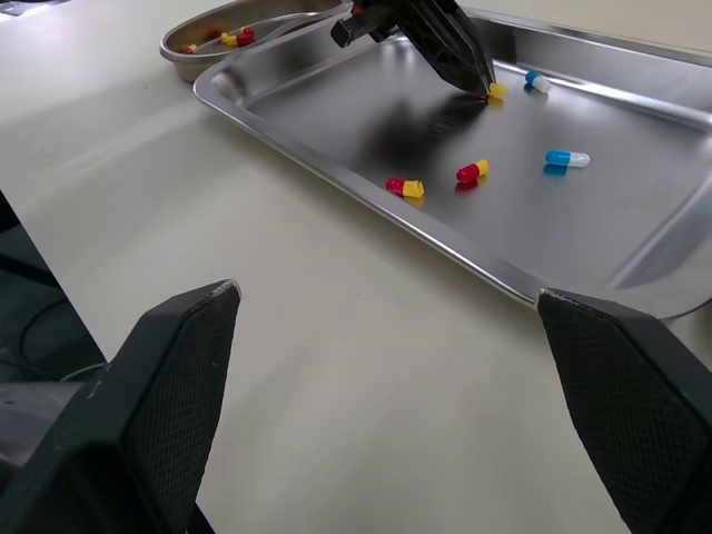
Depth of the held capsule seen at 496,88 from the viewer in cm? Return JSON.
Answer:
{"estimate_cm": 28.0}
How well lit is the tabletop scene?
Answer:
Brightly and evenly lit
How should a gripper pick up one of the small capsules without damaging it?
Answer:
Pinch it gently across its sides with light force so that it isn't crushed.
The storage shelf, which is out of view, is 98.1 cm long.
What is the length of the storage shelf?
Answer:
The storage shelf is 98.1 cm long.
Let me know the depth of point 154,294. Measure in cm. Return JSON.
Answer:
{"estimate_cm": 19.7}
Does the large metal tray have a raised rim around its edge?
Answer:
Yes, the large metal tray has a raised rim.
